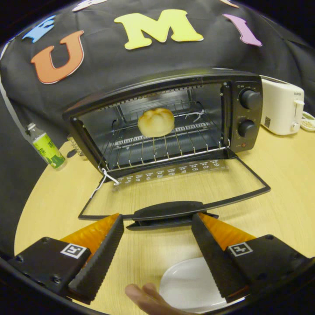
What is the direct line distance between the point at (241, 76) and the point at (86, 233)? (in inches)
~11 in.
Give me the depth of the point at (149, 185). (in inches)
~11 in.
Tell me the distance between the camera and the point at (241, 76). (in inches)
~6 in.
How far is the point at (86, 233) from where the picture was taken? (in inches)
~4 in.
how far away is the point at (99, 192) from the camera in this shot
(in inches)
~11 in.
Please report the distance between the lens and the point at (86, 129). (in inches)
~8 in.
How far does the point at (113, 116) lie from the point of view of this shot? (in inches)
~15 in.
